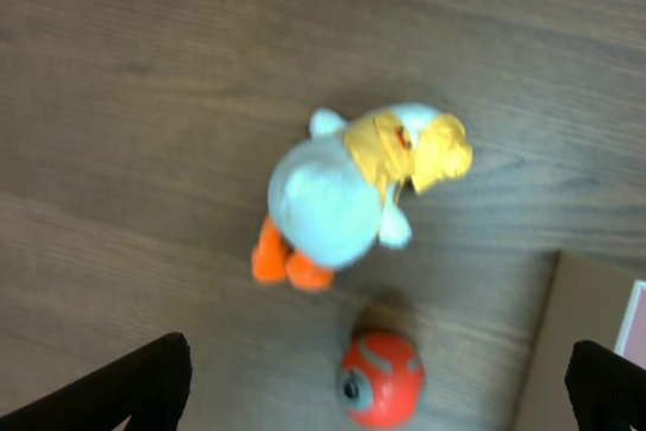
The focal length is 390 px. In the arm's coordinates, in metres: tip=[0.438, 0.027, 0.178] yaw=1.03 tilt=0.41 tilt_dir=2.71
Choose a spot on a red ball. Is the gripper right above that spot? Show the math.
Red ball: at (382, 382)
Spot straight below the gripper: (392, 251)
Offset right in the image ≈ -0.004 m
Offset up in the image ≈ -0.073 m
Image right, in the arm's axes = (cos(yaw), sin(yaw)) = (cos(1.03), sin(1.03)) = (0.515, 0.857)
Image up, in the arm's axes = (-sin(yaw), cos(yaw)) = (-0.857, 0.515)
Move = offset right * image right + offset up * image up = -0.004 * (0.515, 0.857) + (-0.073) * (-0.857, 0.515) = (0.061, -0.041) m
Target = tip + move = (0.438, 0.027) + (0.061, -0.041) = (0.499, -0.014) m
Distance to move = sqrt(0.061^2 + (-0.041)^2) = 0.073 m
Lined up (within 0.02 m)? 0.073 >= 0.02, so no
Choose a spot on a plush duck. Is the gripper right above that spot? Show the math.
Plush duck: at (341, 175)
Spot straight below the gripper: (392, 251)
Offset right in the image ≈ -0.025 m
Offset up in the image ≈ 0.050 m
Image right, in the arm's axes = (cos(yaw), sin(yaw)) = (cos(1.03), sin(1.03)) = (0.515, 0.857)
Image up, in the arm's axes = (-sin(yaw), cos(yaw)) = (-0.857, 0.515)
Move = offset right * image right + offset up * image up = -0.025 * (0.515, 0.857) + 0.050 * (-0.857, 0.515) = (-0.056, 0.004) m
Target = tip + move = (0.438, 0.027) + (-0.056, 0.004) = (0.382, 0.031) m
Distance to move = sqrt((-0.056)^2 + 0.004^2) = 0.056 m
Lined up (within 0.02 m)? 0.056 >= 0.02, so no
